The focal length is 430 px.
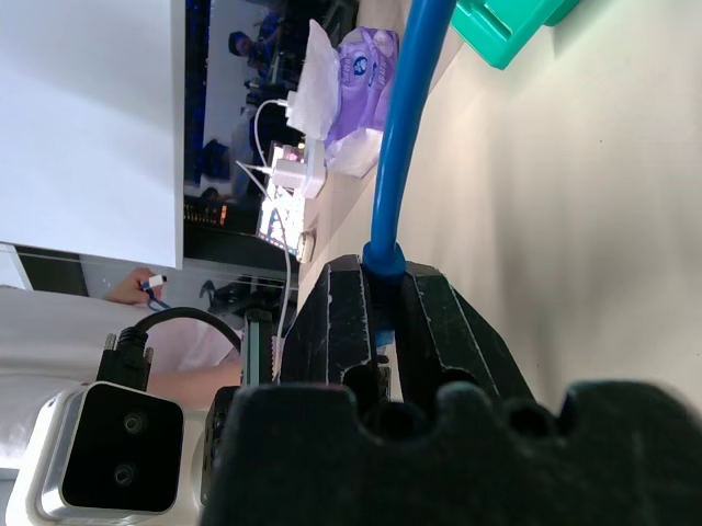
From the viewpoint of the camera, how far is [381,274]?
0.093 m

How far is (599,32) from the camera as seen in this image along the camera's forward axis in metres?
0.172

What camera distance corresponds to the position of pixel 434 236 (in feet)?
0.929

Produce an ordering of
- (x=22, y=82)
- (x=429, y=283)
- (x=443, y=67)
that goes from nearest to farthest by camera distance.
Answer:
(x=429, y=283) < (x=443, y=67) < (x=22, y=82)

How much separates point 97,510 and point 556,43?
10.05 inches

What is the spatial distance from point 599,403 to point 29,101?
3.388 ft

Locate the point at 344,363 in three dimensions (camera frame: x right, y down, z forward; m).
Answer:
(0.000, 0.016, 0.067)

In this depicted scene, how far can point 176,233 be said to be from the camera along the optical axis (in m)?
1.103

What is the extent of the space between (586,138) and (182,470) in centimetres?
21.0

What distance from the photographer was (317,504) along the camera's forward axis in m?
0.046

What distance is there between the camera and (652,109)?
0.146 m

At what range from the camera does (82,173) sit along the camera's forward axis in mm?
928

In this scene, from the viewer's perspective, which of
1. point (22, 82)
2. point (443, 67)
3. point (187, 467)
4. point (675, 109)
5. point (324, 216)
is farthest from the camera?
point (22, 82)

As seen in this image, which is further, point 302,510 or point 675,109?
point 675,109

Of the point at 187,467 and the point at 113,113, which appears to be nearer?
the point at 187,467

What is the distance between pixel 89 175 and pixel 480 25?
971 mm

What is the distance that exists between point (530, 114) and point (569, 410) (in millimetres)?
180

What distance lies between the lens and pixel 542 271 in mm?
185

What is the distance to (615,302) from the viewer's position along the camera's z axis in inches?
5.87

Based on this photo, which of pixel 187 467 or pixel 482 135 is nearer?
pixel 187 467

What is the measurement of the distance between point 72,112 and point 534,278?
3.096 feet

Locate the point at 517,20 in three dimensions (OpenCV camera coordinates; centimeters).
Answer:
(7.0, -9.9, 17.5)

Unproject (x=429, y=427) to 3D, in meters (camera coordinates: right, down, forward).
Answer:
(0.012, 0.023, 0.061)
